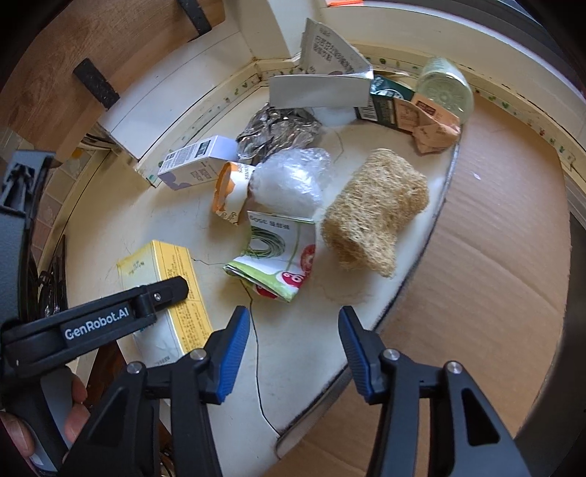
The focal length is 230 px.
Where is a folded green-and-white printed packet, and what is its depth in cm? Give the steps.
Pixel: (275, 257)
Edge pixels: (257, 293), (289, 217)
Apparent size = √((289 − 257)² + (293 − 217)²) = 82 px
Actual size ≈ 5.8 cm
Depth = focal length × actual size ÷ apparent size = 230 × 5.8 ÷ 82 = 16.3 cm
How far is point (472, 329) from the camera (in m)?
0.11
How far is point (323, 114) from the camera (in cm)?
22.8
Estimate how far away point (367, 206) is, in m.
0.12
